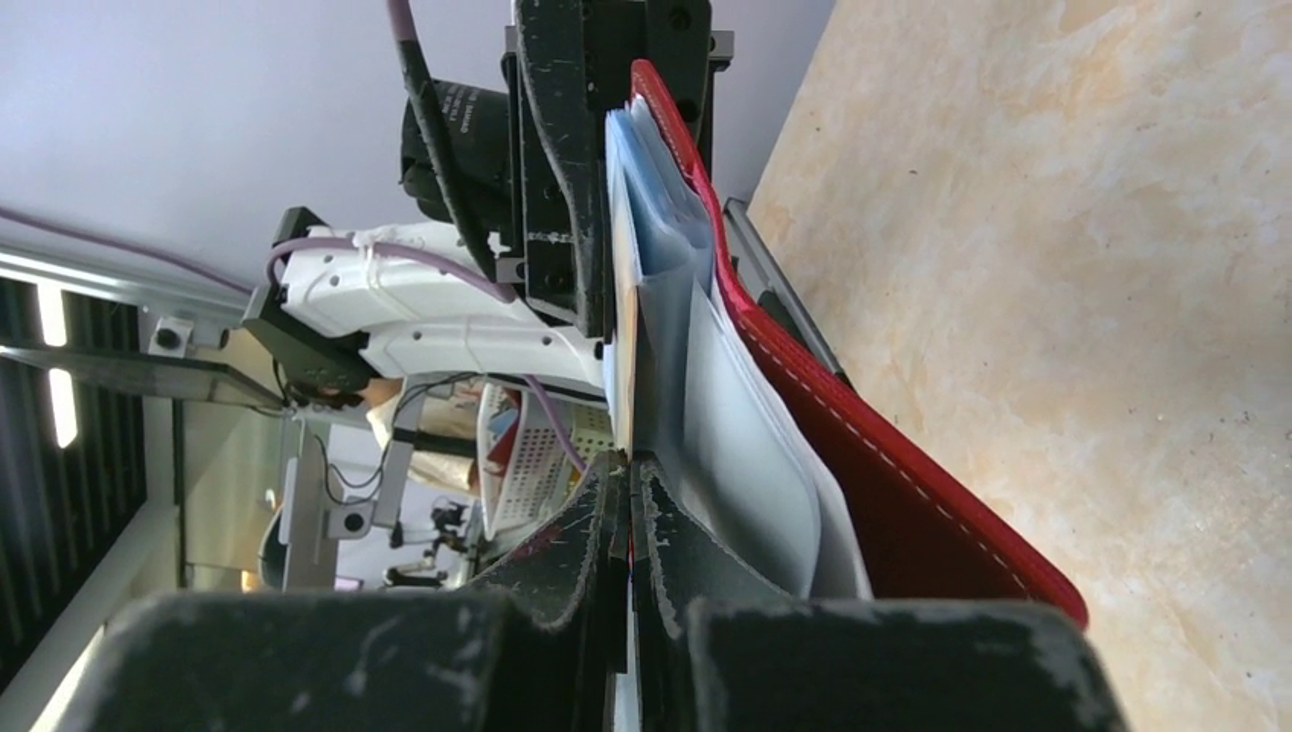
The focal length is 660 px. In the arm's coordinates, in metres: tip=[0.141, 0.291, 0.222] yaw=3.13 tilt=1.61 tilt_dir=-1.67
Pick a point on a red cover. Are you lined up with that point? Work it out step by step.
Red cover: pixel (943, 549)
Spot straight below the gripper: (1271, 612)
Offset right in the image ≈ 0.032 m (measured parallel to the ground, though from here the point appears left of the landing spot)
Offset up in the image ≈ -0.031 m (measured parallel to the ground, though from here the point appears above the landing spot)
Image right, in the arm's axes = (cos(yaw), sin(yaw)) = (cos(3.13), sin(3.13)) = (-1.000, 0.012)
Image up, in the arm's axes = (-sin(yaw), cos(yaw)) = (-0.012, -1.000)
Move = offset right * image right + offset up * image up = 0.032 * (-1.000, 0.012) + (-0.031) * (-0.012, -1.000) = (-0.032, 0.031) m
Goal = tip + move = (0.141, 0.291) + (-0.032, 0.031) = (0.109, 0.322) m
Distance to move = sqrt((-0.032)^2 + 0.031^2) = 0.045 m
Lined up (within 0.02 m)? 0.045 >= 0.02, so no
